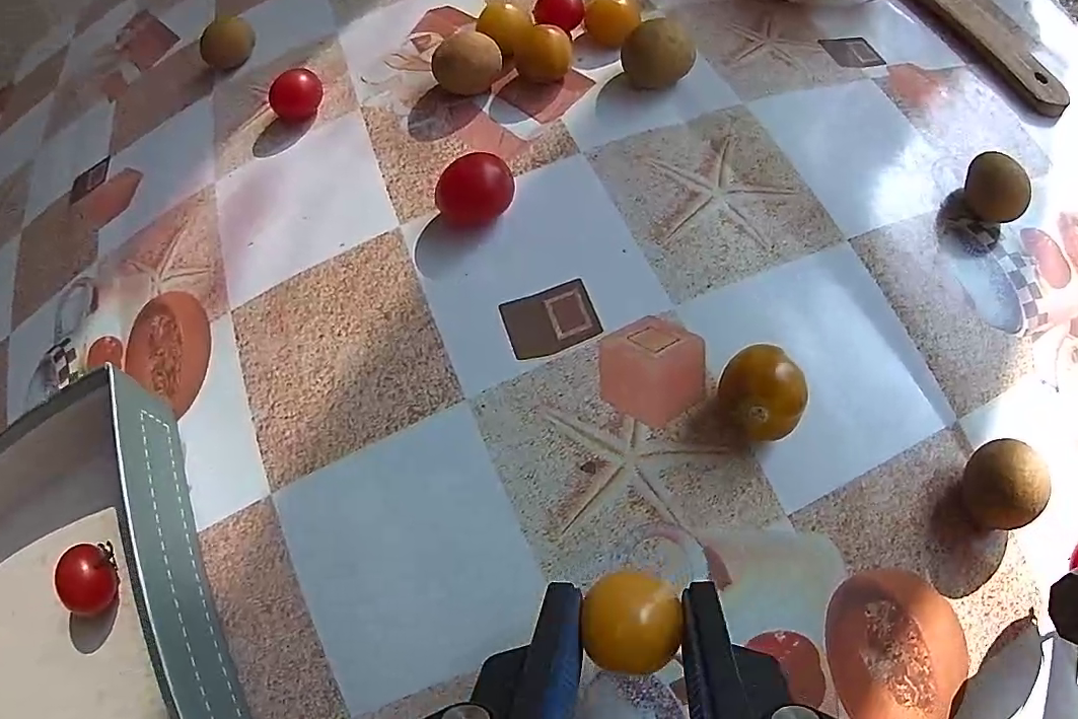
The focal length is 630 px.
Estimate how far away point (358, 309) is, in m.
0.173
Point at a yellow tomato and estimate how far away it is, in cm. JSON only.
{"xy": [629, 609], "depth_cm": 11.3}
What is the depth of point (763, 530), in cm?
15.9
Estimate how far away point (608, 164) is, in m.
0.190
